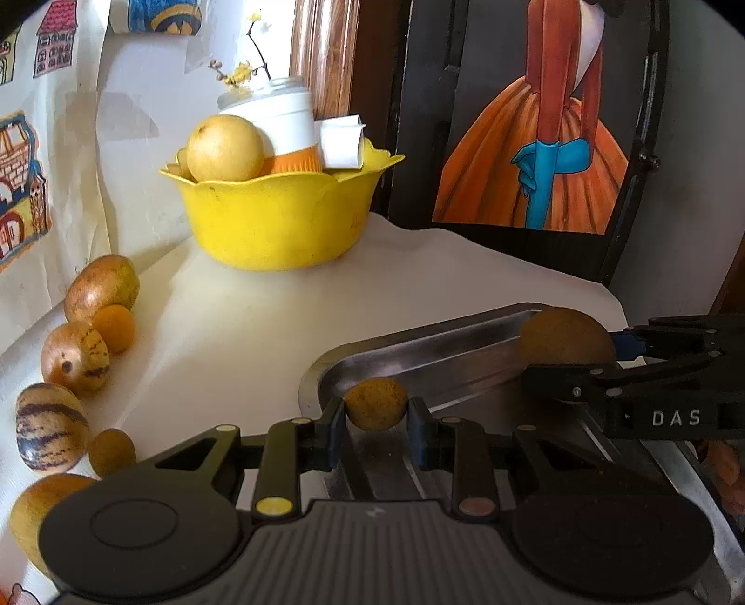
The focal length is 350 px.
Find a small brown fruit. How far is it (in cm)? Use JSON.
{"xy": [376, 404], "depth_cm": 14.9}
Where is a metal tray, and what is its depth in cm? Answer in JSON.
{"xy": [461, 364], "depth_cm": 21.8}
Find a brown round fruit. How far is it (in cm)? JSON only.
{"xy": [110, 280], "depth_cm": 19.5}
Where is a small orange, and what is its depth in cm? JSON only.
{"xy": [115, 322], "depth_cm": 18.7}
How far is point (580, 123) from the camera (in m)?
0.591
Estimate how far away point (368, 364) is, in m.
0.206
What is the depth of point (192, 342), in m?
0.213
